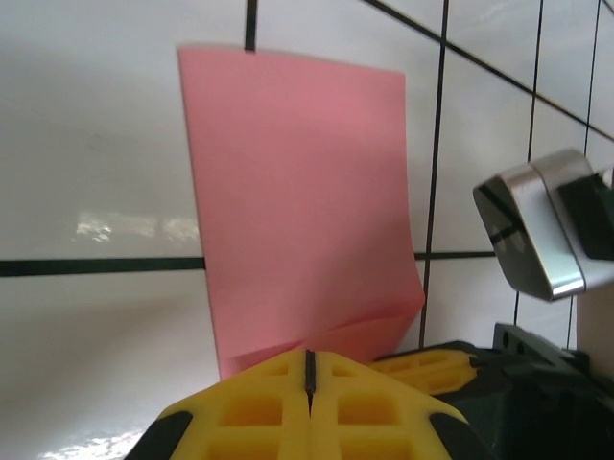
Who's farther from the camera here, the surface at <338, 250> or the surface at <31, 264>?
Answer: The surface at <338, 250>
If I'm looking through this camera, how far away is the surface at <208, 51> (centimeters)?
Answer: About 10.8 cm
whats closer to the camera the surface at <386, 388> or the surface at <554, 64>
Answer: The surface at <386, 388>
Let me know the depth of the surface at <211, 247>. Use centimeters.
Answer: About 11.3 cm
